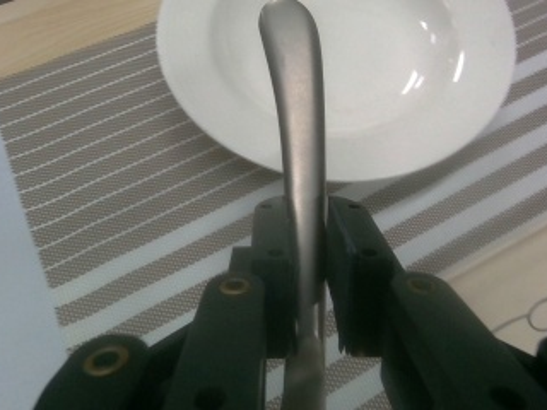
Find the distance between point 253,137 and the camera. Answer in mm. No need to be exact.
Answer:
about 196 mm
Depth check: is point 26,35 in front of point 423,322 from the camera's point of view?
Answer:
no
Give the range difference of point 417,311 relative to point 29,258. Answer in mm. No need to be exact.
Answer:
about -141 mm
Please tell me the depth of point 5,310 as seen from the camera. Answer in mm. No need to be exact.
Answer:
about 195 mm
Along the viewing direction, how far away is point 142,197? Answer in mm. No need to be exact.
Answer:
about 216 mm
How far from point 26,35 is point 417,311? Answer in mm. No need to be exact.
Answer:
about 350 mm
